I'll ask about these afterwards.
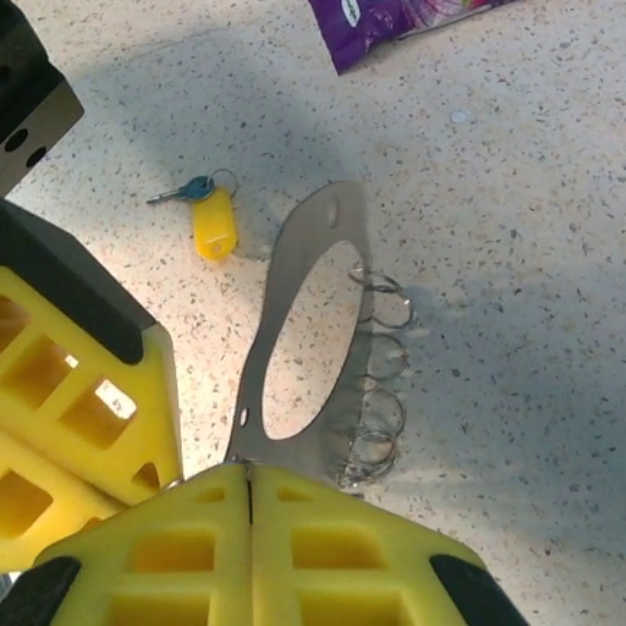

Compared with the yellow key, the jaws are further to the right in the image.
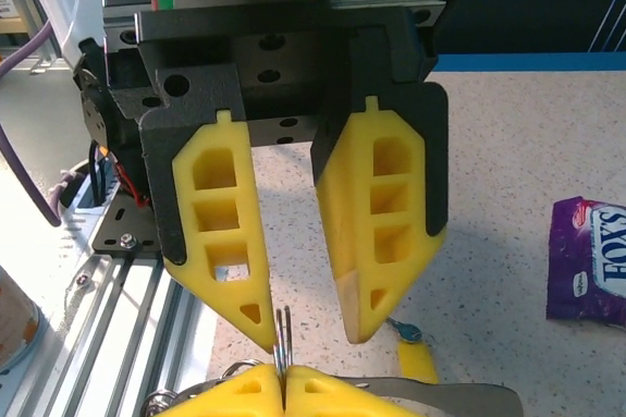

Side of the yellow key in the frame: right.
